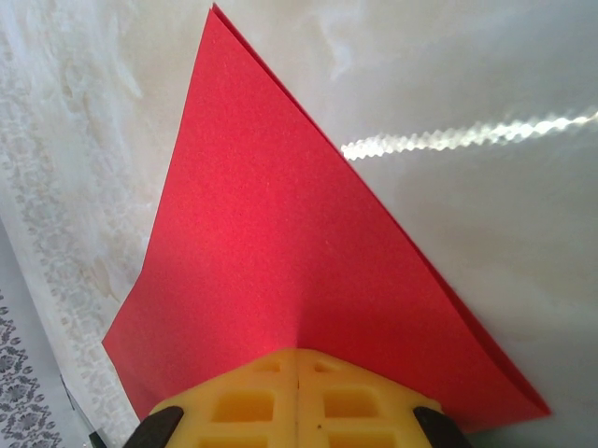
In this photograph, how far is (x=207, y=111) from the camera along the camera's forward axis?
0.295 ft

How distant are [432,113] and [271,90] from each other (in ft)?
0.110

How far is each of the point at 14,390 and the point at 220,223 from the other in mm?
769

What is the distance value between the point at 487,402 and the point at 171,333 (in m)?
0.124

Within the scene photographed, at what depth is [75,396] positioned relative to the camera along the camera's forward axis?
22.15 inches

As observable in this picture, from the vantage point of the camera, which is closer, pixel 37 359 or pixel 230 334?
pixel 230 334

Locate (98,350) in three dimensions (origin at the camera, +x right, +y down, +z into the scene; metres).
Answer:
(-0.164, 0.100, 0.297)

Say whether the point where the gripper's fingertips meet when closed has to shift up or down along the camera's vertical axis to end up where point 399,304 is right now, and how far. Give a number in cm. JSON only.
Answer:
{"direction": "up", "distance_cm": 2.2}

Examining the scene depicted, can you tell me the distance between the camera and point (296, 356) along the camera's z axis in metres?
0.084

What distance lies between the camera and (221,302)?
0.368 feet

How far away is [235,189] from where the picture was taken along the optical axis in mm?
91

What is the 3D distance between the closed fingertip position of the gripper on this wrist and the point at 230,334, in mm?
31

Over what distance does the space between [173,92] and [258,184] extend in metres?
0.041

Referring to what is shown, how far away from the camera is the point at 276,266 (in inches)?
3.46

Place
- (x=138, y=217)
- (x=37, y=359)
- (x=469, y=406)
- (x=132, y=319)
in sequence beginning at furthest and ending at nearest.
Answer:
(x=37, y=359) → (x=132, y=319) → (x=138, y=217) → (x=469, y=406)

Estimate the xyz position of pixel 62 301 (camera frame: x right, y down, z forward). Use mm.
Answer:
(-238, 74, 365)

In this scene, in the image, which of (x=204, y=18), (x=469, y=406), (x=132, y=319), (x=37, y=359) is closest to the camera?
(x=469, y=406)

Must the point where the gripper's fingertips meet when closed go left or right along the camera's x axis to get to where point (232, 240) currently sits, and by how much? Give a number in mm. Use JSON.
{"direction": "left", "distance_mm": 19}

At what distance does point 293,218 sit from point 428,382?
0.134 feet

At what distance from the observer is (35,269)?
433mm

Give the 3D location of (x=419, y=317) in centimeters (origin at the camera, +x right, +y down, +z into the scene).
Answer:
(2.1, 1.6, 6.4)

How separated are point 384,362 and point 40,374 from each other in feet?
2.601

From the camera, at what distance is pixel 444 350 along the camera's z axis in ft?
0.203

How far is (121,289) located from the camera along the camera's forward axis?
7.64 inches

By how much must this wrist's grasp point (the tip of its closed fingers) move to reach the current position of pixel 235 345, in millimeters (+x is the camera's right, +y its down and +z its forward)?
(-20, 1, 20)

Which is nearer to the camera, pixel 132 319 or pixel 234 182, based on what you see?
pixel 234 182
